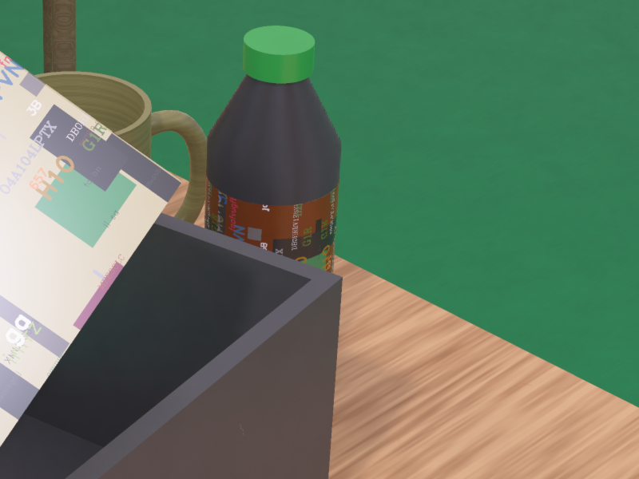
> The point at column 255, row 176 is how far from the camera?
The camera sees the point at column 255, row 176 at a depth of 81.6 centimetres.
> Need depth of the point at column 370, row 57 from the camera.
Relative to the camera, the point at column 370, row 57 sits at a depth of 303.6 centimetres.
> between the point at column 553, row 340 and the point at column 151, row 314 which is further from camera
Of the point at column 553, row 340 and the point at column 151, row 314, the camera is farther from the point at column 553, row 340.
